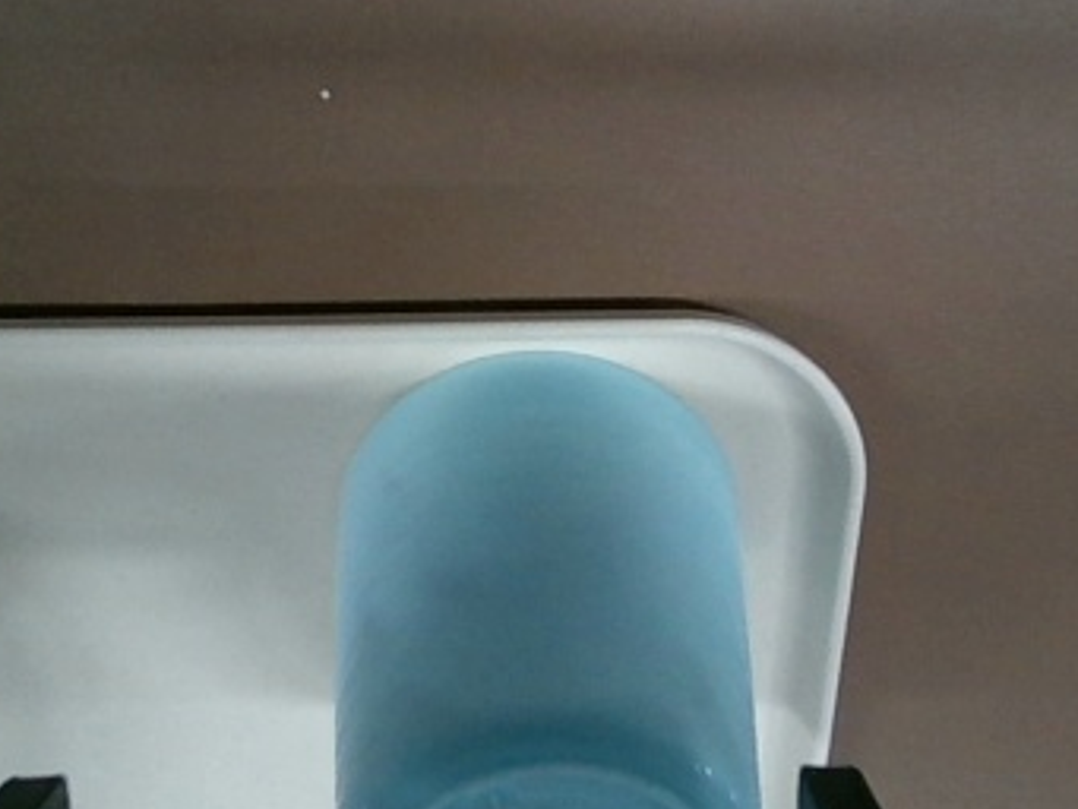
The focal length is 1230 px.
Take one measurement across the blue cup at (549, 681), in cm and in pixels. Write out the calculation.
Physical size ≈ 5.9 cm
Edge pixels: (340, 688), (751, 675)
Apparent size = √((751 - 340)² + (688 - 675)²) = 411 px
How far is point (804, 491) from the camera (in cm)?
23.3
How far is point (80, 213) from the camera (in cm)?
20.8
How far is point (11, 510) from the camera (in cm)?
23.0
